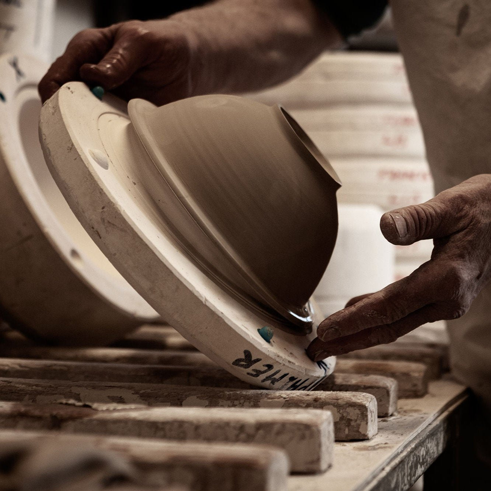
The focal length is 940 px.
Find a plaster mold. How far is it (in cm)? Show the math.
Pixel: (205, 219)
Edge pixels: (75, 82), (333, 367)
Size in the image = sqrt((333 - 75)**2 + (367 - 82)**2) = 384 px
Actual size ~ 27.0 cm
Depth = focal length * actual size / size in the image = 940 * 27.0 / 384 = 66.1 cm
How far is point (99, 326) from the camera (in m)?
0.832
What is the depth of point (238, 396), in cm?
62.9
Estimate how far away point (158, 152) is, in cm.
66.1
